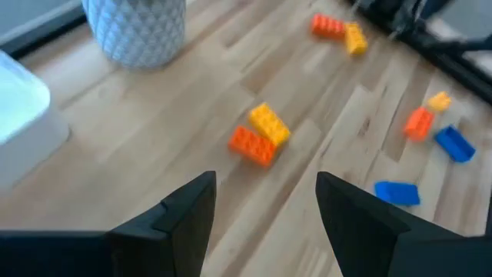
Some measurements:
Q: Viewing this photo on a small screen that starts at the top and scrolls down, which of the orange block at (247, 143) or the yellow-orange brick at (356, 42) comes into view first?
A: The yellow-orange brick.
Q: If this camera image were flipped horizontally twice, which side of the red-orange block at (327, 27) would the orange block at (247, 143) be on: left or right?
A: Left.
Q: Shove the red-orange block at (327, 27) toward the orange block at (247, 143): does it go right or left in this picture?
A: Left.
